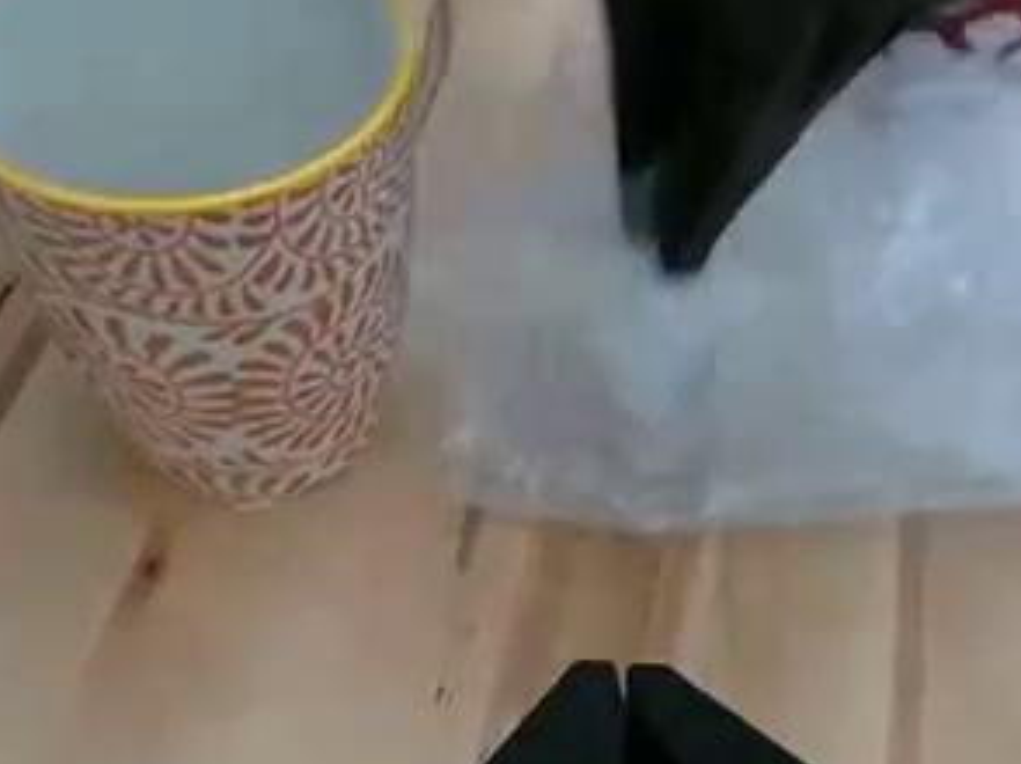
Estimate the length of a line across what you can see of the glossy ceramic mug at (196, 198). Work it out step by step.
Real span ~ 8.0 cm
Endpoints: (30, 286), (426, 77)
Span in pixels = sqrt((426 - 30)**2 + (286 - 77)**2) = 448 px
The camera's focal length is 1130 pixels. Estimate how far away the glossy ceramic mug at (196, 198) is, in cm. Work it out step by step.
Depth = focal length * real span / span in pixels = 1130 * 8.0 / 448 = 20.2 cm
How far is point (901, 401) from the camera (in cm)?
28.6
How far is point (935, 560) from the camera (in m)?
0.277
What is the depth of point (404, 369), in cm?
29.2
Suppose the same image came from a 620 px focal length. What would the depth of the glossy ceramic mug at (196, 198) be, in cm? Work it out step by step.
Depth = focal length * real span / span in pixels = 620 * 8.0 / 448 = 11.1 cm
